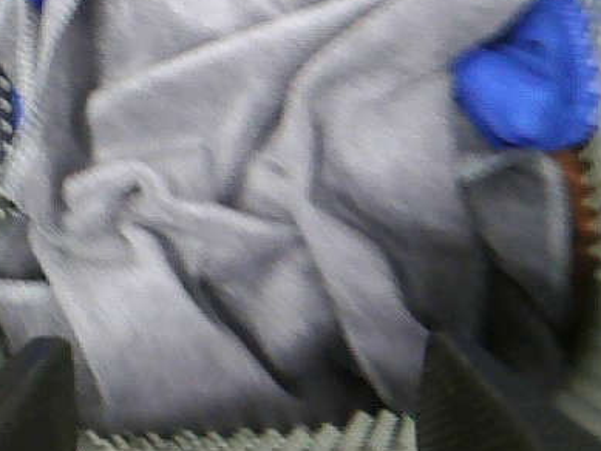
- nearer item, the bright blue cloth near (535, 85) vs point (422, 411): Point (422, 411)
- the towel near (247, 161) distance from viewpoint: 29.8 centimeters
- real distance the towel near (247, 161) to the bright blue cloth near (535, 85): 11.0 centimeters
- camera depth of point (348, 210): 29.0 centimeters
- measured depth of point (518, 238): 29.0 centimeters
